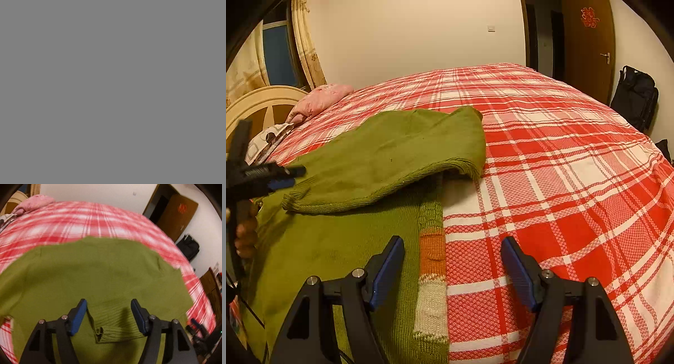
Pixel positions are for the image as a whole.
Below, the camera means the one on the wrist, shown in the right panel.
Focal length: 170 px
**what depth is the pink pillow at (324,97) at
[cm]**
85.5

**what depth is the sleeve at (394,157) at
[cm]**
19.9

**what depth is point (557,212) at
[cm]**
12.8

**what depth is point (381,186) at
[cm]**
16.1

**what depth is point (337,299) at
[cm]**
5.8

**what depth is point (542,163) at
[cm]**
17.6

